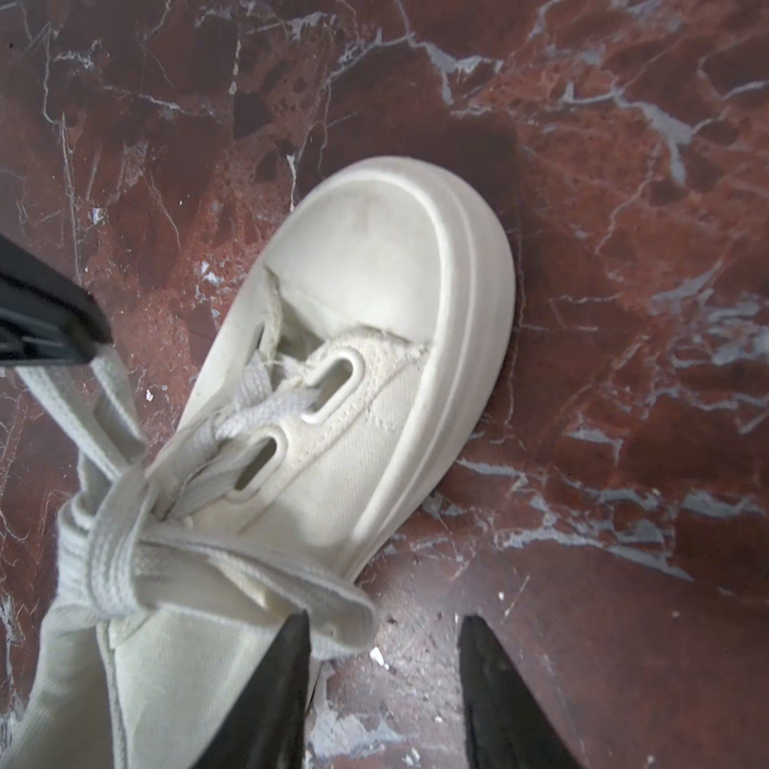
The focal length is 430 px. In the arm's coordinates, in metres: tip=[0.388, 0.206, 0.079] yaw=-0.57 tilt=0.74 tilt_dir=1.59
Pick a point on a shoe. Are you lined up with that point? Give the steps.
Shoe: at (358, 350)
Spot straight below the gripper: (461, 559)
Gap right in the image ≈ -0.013 m
Gap up in the image ≈ 0.063 m
Image right, in the arm's axes = (cos(yaw), sin(yaw)) = (cos(-0.57), sin(-0.57)) = (0.842, -0.540)
Image up, in the arm's axes = (-sin(yaw), cos(yaw)) = (0.540, 0.842)
Move = gap right · image right + gap up · image up = -0.013 · (0.842, -0.540) + 0.063 · (0.540, 0.842) = (0.023, 0.060) m
Target = tip + move = (0.388, 0.206) + (0.023, 0.060) = (0.411, 0.266) m
Distance to move = √(0.023² + 0.060²) = 0.064 m
Lined up (within 0.02 m)? 0.064 ≥ 0.02, so no
